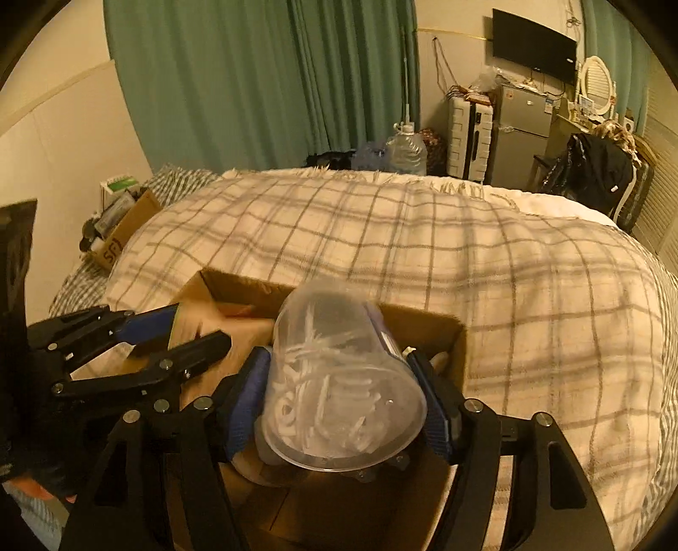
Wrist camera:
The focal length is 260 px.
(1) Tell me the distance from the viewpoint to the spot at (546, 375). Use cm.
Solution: 16.0 centimeters
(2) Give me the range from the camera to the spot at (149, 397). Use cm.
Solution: 8.5 centimeters
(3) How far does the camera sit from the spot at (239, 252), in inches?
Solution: 12.5 inches
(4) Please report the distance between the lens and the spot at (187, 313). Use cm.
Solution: 14.3 centimeters
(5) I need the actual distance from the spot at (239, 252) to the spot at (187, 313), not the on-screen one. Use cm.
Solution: 18.8 centimeters
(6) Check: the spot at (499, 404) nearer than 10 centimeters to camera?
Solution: no
